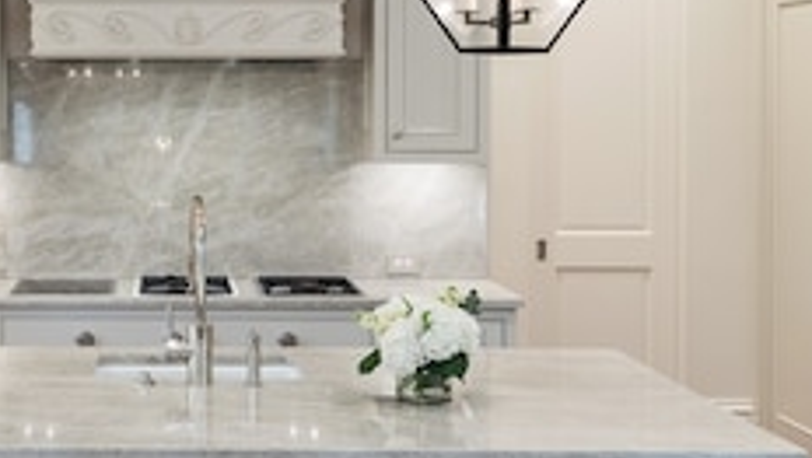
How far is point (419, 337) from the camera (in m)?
2.828
